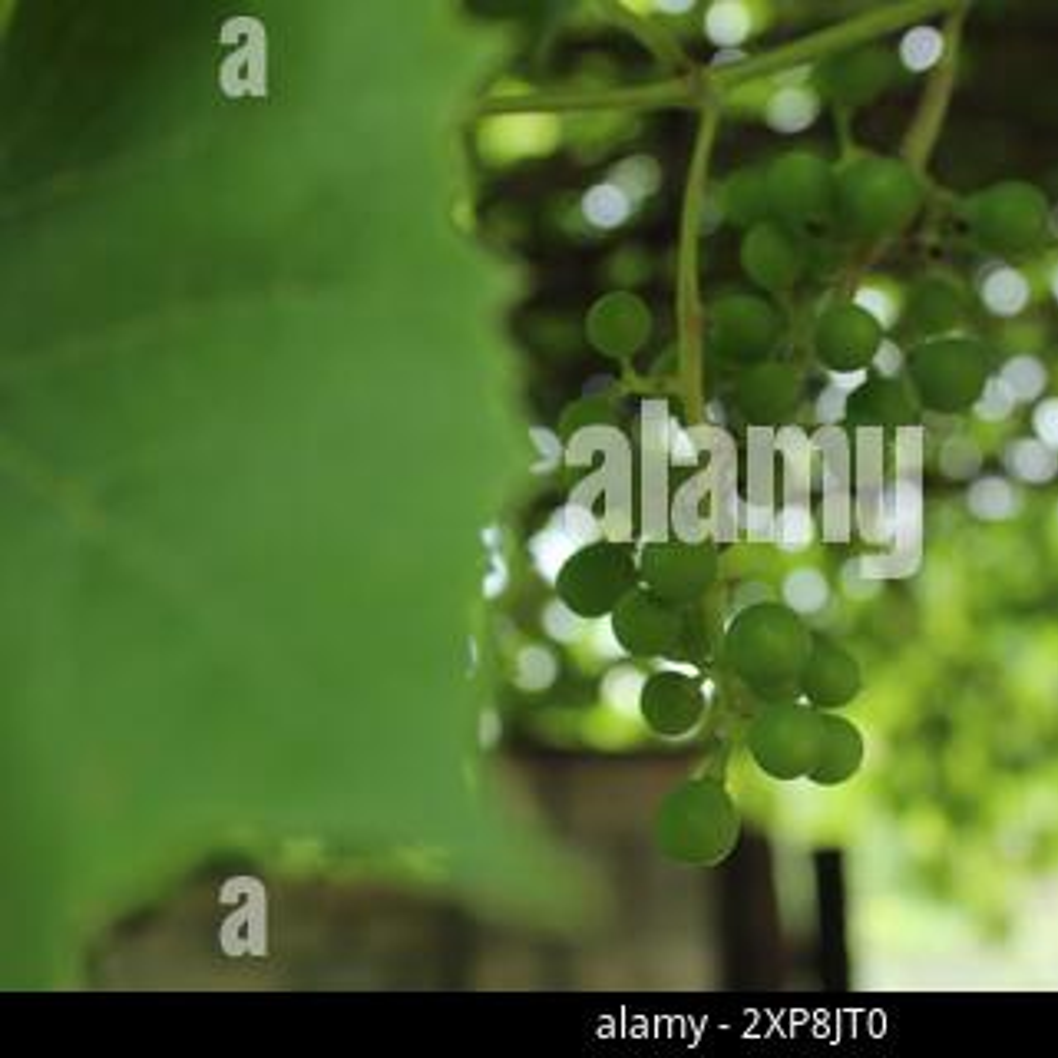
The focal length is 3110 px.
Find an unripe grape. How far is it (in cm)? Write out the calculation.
Pixel: (877, 196)
Endpoints: (841, 206), (924, 186)
Span in pixels = √((924 − 841)² + (206 − 186)²) = 85 px
Actual span ≈ 1.3 cm
Depth = focal length × actual span / span in pixels = 3110 × 1.3 / 85 = 47.6 cm
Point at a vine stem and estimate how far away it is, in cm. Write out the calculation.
Pixel: (692, 269)
Endpoints: (689, 421), (705, 107)
Span in pixels = √((705 − 689)² + (421 − 107)²) = 314 px
Actual span ≈ 4.4 cm
Depth = focal length × actual span / span in pixels = 3110 × 4.4 / 314 = 43.6 cm
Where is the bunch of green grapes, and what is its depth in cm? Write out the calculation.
Pixel: (781, 385)
Endpoints: (662, 848), (887, 54)
Span in pixels = √((887 − 662)² + (848 − 54)²) = 825 px
Actual span ≈ 12.6 cm
Depth = focal length × actual span / span in pixels = 3110 × 12.6 / 825 = 47.5 cm
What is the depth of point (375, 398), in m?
0.279
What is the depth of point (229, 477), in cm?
27.6
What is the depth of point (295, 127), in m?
0.289
